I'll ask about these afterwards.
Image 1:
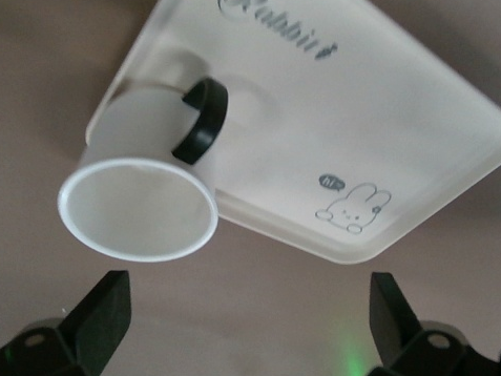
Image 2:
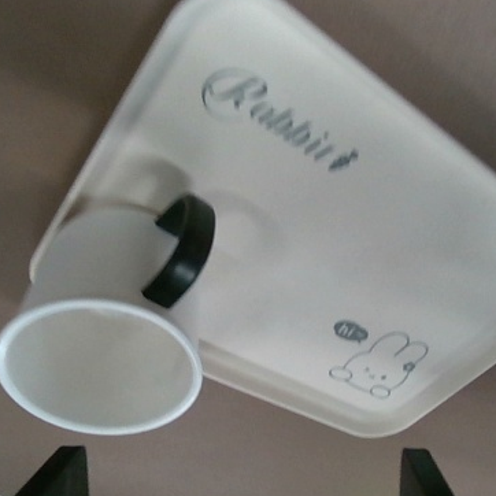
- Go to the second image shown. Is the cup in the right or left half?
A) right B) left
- B
